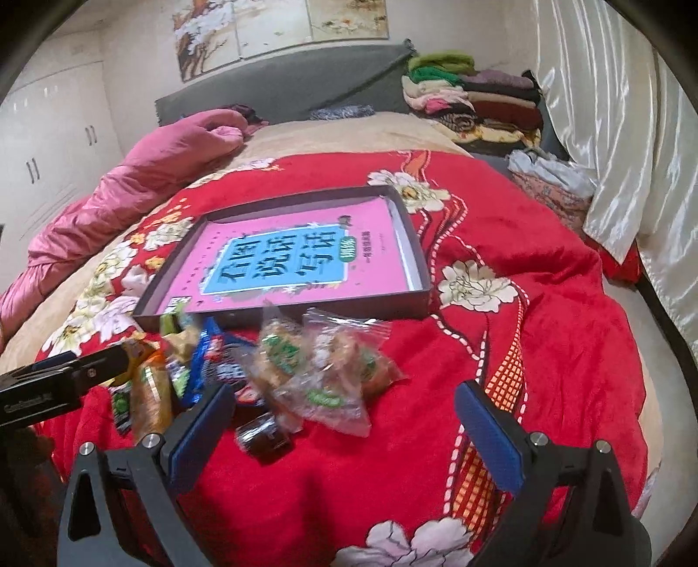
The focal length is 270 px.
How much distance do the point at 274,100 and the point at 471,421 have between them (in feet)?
7.30

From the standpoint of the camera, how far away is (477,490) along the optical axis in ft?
0.40

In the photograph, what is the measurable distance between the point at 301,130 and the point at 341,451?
4.523 ft

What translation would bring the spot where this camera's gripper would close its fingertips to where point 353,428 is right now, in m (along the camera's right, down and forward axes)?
(0.003, 0.031, 0.008)

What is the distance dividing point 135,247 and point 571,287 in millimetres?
673

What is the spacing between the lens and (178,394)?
18.0 cm

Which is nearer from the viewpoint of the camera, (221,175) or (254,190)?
(254,190)

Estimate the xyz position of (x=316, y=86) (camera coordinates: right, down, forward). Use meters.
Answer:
(-0.215, -1.611, 1.479)

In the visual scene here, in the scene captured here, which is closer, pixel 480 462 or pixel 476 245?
pixel 480 462

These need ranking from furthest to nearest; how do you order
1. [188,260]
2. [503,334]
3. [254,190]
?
[254,190]
[188,260]
[503,334]

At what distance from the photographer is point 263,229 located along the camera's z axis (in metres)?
0.36

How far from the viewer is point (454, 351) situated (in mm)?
187

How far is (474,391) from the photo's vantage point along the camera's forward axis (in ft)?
0.31

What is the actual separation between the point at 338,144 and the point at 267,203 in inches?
21.00

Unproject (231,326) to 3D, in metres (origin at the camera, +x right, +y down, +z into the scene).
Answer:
(-0.100, 0.018, 0.219)

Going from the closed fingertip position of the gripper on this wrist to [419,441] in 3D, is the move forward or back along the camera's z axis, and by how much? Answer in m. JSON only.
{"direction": "forward", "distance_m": 0.019}

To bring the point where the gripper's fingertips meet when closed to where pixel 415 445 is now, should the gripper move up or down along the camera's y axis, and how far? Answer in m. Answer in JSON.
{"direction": "down", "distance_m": 0.051}

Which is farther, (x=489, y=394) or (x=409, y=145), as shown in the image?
(x=409, y=145)

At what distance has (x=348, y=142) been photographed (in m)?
0.77

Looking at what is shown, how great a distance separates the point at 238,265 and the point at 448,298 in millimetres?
240

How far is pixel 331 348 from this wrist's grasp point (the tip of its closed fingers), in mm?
25

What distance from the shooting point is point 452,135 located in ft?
4.03

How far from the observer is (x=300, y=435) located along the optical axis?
0.17 meters

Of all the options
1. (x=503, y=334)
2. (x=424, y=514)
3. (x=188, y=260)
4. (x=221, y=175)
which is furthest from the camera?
(x=221, y=175)

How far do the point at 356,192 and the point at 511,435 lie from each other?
361mm

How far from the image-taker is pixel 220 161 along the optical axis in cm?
84.8

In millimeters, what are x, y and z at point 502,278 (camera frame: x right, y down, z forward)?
(169, -29, 253)
